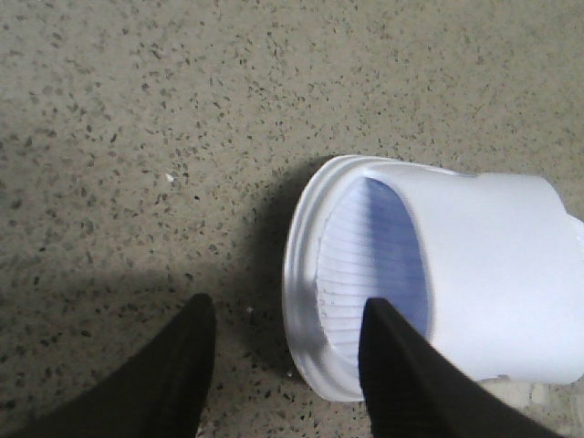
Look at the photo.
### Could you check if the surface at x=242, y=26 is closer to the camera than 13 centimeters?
No.

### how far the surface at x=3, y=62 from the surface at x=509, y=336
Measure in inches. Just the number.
7.6

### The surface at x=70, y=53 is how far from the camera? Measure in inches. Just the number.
5.8

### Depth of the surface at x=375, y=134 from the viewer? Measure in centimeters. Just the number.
22.3

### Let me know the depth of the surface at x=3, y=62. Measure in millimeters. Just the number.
136

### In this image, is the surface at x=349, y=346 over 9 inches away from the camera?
No.

